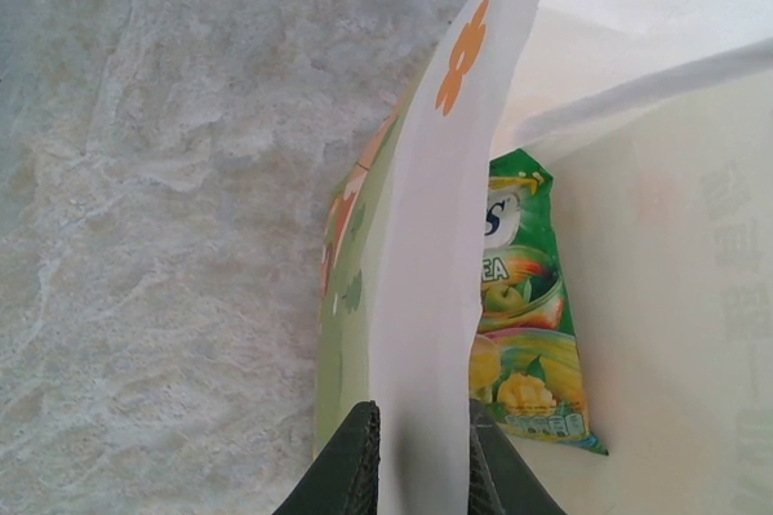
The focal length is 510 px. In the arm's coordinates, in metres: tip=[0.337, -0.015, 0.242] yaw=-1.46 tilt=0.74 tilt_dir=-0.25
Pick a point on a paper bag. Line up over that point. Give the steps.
Paper bag: pixel (654, 70)
Where the gripper would land: (299, 380)
Error right in the picture ≈ 0.104 m
Error up in the picture ≈ 0.115 m
Picture right, in the arm's axes = (cos(yaw), sin(yaw)) = (cos(-1.46), sin(-1.46)) = (0.111, -0.994)
Picture up, in the arm's axes = (-sin(yaw), cos(yaw)) = (0.994, 0.111)
Move = error right × picture right + error up × picture up = 0.104 × (0.111, -0.994) + 0.115 × (0.994, 0.111) = (0.126, -0.091) m
New position = tip + move = (0.337, -0.015) + (0.126, -0.091) = (0.463, -0.106) m
Distance to move = √(0.126² + (-0.091)²) = 0.155 m
Lined up to begin with (within 0.02 m)? 0.155 ≥ 0.02, so no
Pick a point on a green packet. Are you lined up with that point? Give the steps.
Green packet: pixel (525, 376)
Where the gripper would land: (299, 380)
Error right in the picture ≈ 0.103 m
Error up in the picture ≈ 0.004 m
Picture right, in the arm's axes = (cos(yaw), sin(yaw)) = (cos(-1.46), sin(-1.46)) = (0.111, -0.994)
Picture up, in the arm's axes = (-sin(yaw), cos(yaw)) = (0.994, 0.111)
Move = error right × picture right + error up × picture up = 0.103 × (0.111, -0.994) + 0.004 × (0.994, 0.111) = (0.015, -0.102) m
New position = tip + move = (0.337, -0.015) + (0.015, -0.102) = (0.352, -0.117) m
Distance to move = √(0.015² + (-0.102)²) = 0.103 m
Lined up (within 0.02 m)? 0.103 ≥ 0.02, so no
